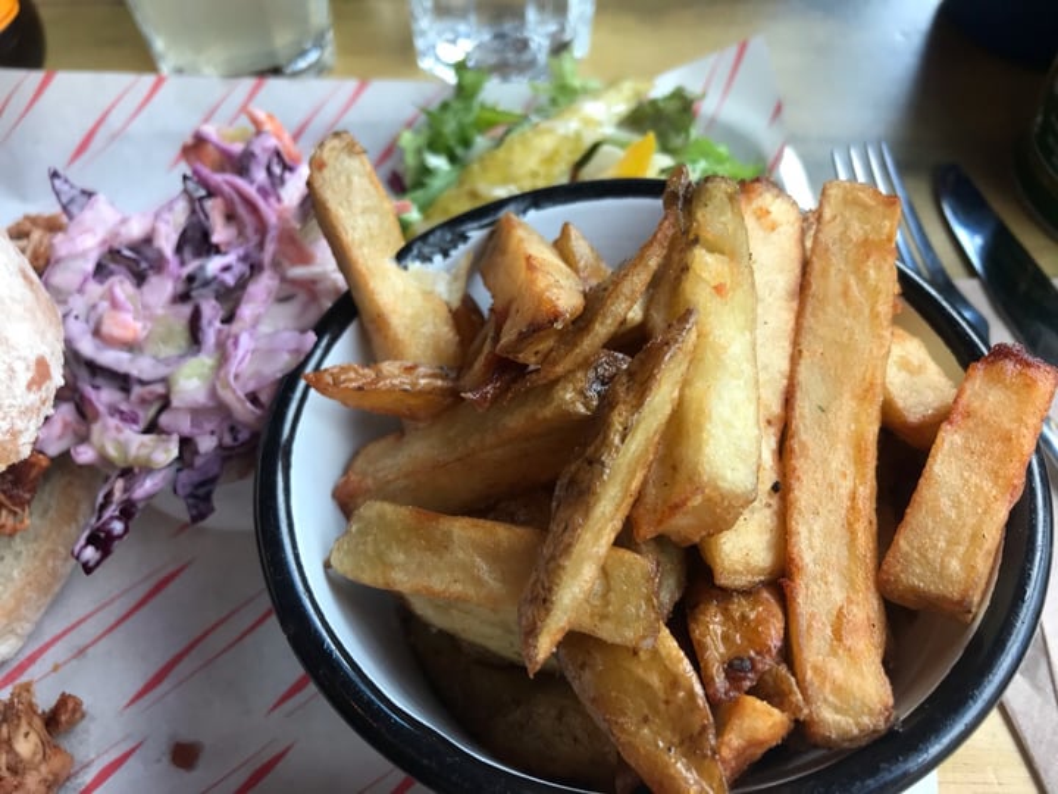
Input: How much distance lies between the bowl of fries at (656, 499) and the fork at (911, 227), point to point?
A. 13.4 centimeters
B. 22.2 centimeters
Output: A
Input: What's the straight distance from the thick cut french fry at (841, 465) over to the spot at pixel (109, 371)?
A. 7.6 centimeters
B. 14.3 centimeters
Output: B
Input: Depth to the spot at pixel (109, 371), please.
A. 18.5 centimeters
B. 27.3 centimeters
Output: B
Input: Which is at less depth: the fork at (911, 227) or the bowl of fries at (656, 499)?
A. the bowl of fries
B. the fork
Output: A
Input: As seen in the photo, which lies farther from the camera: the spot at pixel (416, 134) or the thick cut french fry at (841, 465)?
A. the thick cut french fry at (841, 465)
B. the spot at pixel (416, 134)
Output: B
